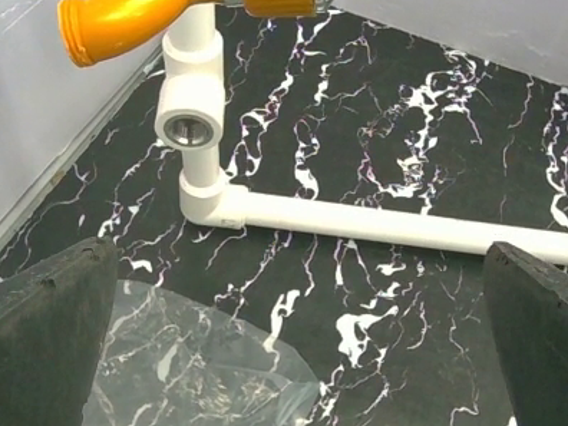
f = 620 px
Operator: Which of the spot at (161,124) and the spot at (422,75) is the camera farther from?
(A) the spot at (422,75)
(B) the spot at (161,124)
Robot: A
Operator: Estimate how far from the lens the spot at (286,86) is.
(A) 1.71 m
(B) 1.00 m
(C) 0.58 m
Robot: C
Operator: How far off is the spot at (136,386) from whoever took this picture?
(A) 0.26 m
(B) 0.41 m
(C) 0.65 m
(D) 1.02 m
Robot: B
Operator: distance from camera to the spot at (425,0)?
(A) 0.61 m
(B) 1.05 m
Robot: A
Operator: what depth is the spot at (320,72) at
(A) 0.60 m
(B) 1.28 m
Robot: A
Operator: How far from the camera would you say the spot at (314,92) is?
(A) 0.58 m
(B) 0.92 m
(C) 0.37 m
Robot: A
